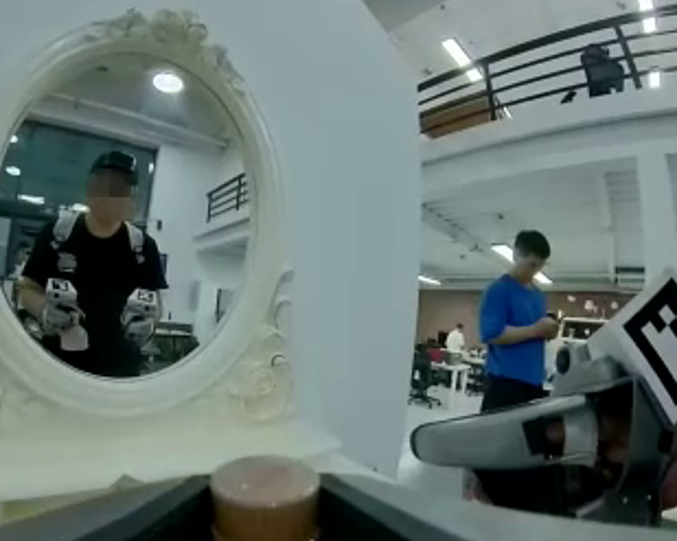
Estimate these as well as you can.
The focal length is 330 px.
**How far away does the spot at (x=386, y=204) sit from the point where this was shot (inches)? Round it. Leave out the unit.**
39

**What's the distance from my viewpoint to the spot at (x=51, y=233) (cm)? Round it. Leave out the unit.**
37

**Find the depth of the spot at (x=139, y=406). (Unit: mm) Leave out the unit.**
410

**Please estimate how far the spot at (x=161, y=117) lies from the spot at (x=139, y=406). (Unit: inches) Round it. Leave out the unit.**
20

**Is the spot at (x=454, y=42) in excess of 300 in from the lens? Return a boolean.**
False

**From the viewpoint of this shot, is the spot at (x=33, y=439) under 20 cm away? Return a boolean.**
False

